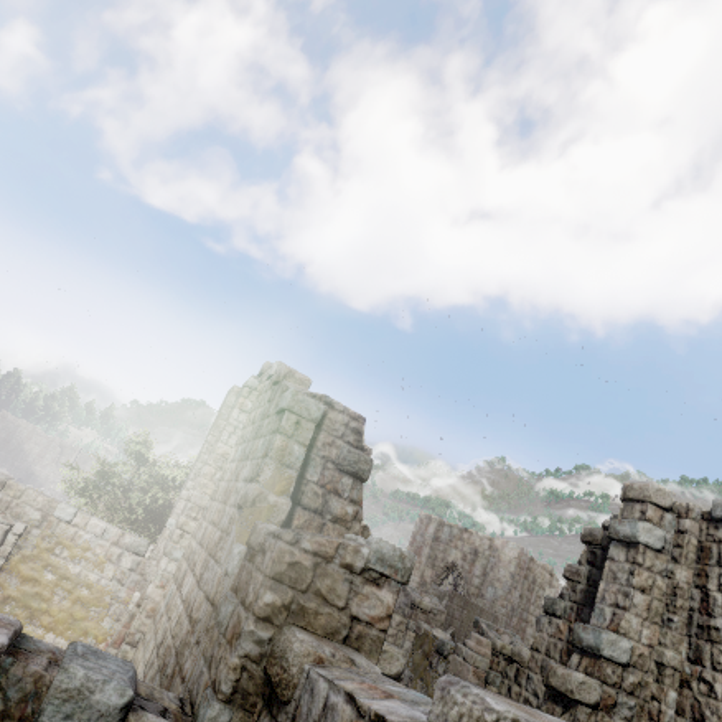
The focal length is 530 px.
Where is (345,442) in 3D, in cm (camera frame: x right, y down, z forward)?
(-39, 157, 1042)

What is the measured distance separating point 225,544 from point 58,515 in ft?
36.6

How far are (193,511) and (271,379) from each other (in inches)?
151

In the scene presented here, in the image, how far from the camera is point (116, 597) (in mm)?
16878

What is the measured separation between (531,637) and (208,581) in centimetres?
2630

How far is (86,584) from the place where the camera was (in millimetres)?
16593

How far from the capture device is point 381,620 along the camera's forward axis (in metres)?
5.32

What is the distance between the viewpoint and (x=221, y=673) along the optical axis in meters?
4.85

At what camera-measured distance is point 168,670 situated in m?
8.54

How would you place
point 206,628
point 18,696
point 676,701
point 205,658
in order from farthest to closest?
1. point 676,701
2. point 206,628
3. point 205,658
4. point 18,696

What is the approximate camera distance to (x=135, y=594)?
16.9 m

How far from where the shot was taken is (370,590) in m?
5.32

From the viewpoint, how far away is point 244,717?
4675mm

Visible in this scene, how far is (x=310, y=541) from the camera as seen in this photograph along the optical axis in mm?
5174

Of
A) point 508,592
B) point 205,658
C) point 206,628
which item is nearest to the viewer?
point 205,658

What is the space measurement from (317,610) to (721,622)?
10.2 meters

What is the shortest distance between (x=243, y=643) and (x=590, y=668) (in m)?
9.52

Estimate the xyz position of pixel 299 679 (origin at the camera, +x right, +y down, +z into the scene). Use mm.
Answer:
(-511, 2408, 4221)

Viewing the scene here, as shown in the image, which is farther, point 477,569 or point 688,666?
point 477,569

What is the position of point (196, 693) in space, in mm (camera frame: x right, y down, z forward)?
(-1631, 3196, 5275)

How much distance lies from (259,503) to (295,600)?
13.6ft

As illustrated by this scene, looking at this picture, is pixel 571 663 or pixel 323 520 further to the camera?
pixel 571 663

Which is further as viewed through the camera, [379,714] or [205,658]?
[205,658]
